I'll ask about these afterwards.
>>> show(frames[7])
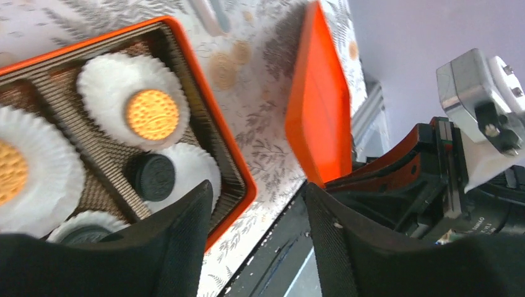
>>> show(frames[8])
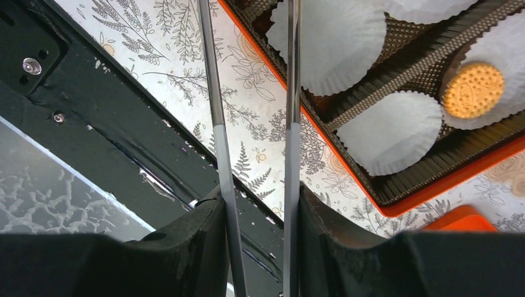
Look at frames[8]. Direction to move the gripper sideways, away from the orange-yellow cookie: left.
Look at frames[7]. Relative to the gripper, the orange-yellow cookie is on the left.
